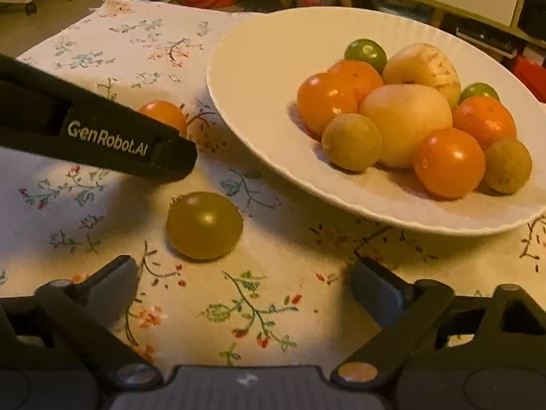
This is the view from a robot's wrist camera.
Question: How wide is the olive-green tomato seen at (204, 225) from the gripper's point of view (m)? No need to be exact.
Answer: 0.03 m

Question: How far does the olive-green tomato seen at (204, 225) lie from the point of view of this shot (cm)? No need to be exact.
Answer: 15 cm

